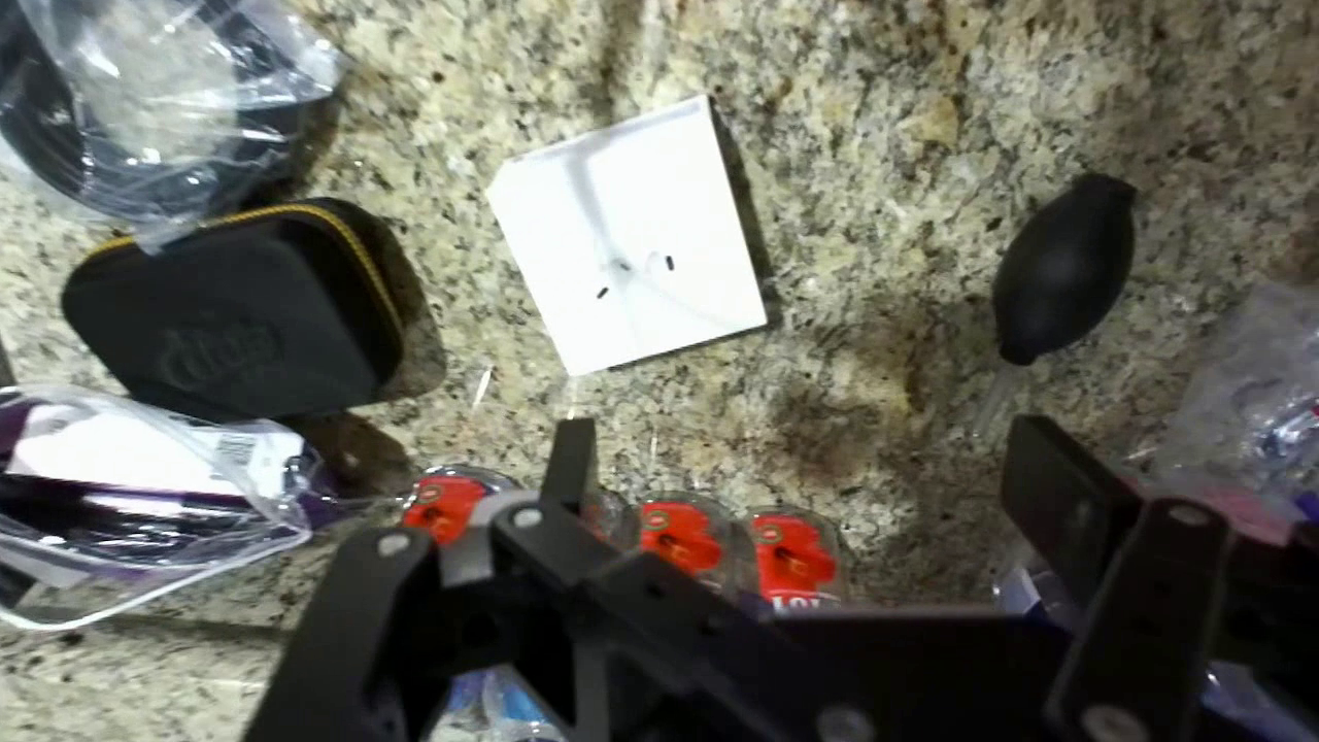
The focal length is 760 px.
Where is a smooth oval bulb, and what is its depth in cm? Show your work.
Pixel: (1063, 270)
Edges: (996, 273), (1089, 332)
Size in pixels = sqrt((1089 - 996)^2 + (332 - 273)^2) = 110 px
Physical size ≈ 5.0 cm
Depth = focal length * physical size / size in pixels = 760 * 5.0 / 110 = 34.5 cm
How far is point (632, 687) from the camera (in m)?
0.100
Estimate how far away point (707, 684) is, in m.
0.076
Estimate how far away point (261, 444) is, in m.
0.397
